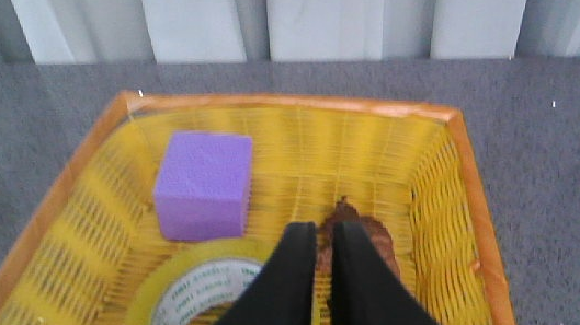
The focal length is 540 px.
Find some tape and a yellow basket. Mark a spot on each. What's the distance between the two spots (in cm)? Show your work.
Tape: at (208, 275), depth ≈ 33.8 cm
Yellow basket: at (400, 160), depth ≈ 45.0 cm
Offset in the image plane ≈ 15.1 cm
Depth offset = 45.0 - 33.8 = 11.2 cm
Distance = √(offset in the image plane² + depth offset²) = √(15.1² + 11.2²) = 18.8 cm
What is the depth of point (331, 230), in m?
0.396
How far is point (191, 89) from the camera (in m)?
0.585
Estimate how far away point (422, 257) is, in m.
0.388
